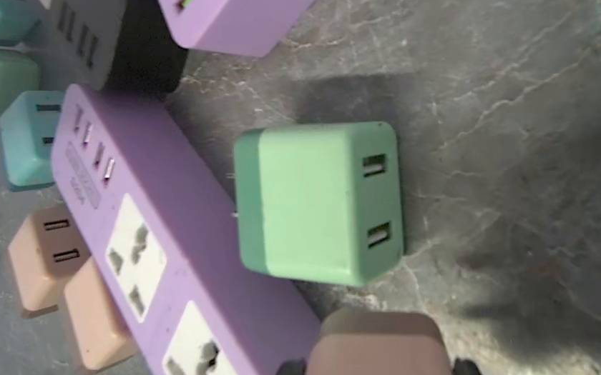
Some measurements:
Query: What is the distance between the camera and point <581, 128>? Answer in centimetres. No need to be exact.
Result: It's roughly 10 cm from the lens.
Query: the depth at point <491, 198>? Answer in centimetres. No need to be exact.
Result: 12 cm or so.
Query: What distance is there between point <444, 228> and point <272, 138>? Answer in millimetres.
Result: The distance is about 54 mm.
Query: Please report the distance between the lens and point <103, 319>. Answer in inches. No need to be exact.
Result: Maybe 9 in.
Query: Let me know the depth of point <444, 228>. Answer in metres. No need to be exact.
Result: Roughly 0.13 m.
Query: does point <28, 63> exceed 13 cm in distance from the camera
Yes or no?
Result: Yes.
